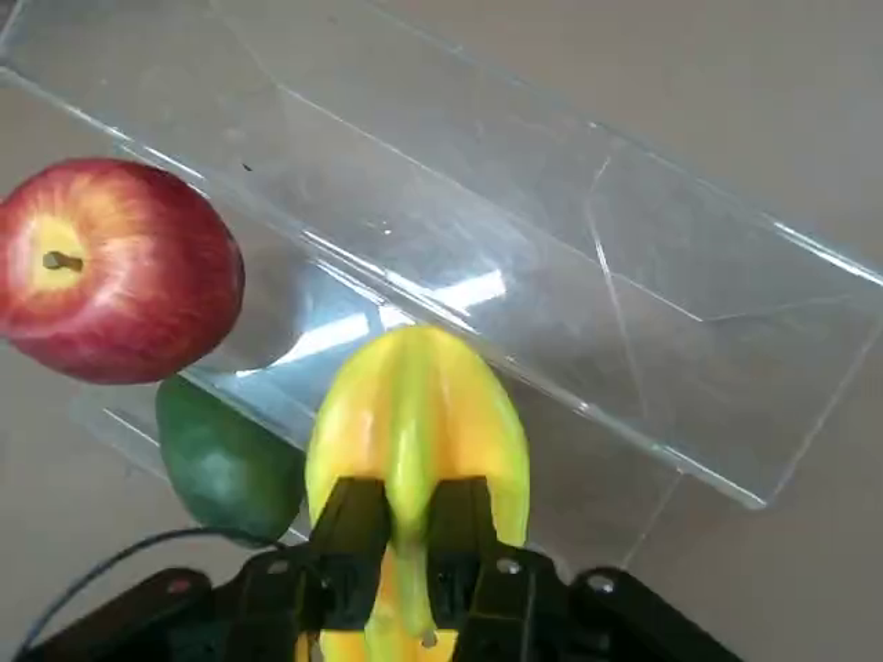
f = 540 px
<question>Starting at the red apple at pixel (124, 276) in the picture, would you move down or up to reach the green avocado at pixel (237, 476)?</question>
<answer>down</answer>
<question>Does the green avocado at pixel (237, 476) measure more than 2 cm in width?</question>
<answer>yep</answer>
<question>For the red apple at pixel (124, 276) to reach the green avocado at pixel (237, 476), which depth direction relative to the camera is needed: farther or closer?</question>
<answer>farther</answer>
